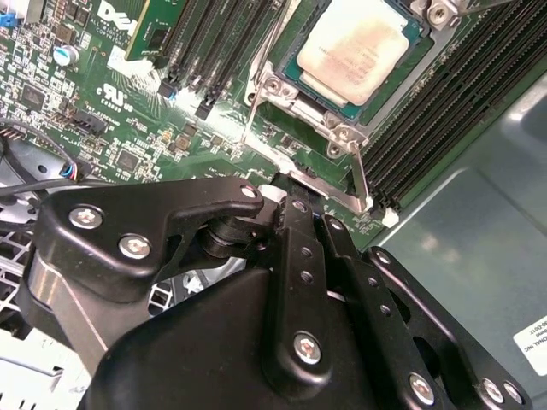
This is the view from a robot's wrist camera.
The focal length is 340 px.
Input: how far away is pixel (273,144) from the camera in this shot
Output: 0.197 m.
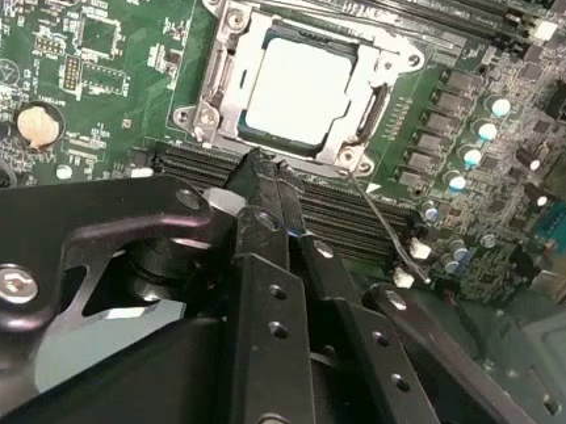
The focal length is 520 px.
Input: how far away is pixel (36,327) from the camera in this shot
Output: 0.064 m.
